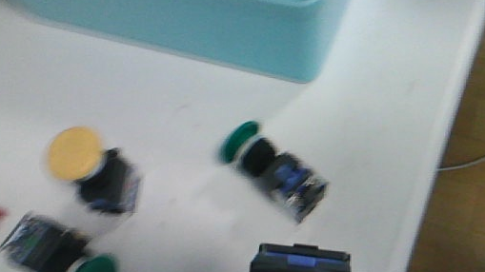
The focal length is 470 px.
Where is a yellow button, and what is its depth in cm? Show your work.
Location: (75, 151)
Edge pixels: (48, 153), (102, 153)
Apparent size = 102 − 48 = 54 px
Actual size ≈ 3.5 cm
Distance from the camera = focal length × actual size ÷ apparent size = 470 × 3.5 ÷ 54 = 30.5 cm
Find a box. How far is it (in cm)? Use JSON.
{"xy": [264, 14], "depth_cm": 31.9}
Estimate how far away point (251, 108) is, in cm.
38.5
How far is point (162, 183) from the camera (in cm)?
36.6
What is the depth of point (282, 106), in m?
0.38
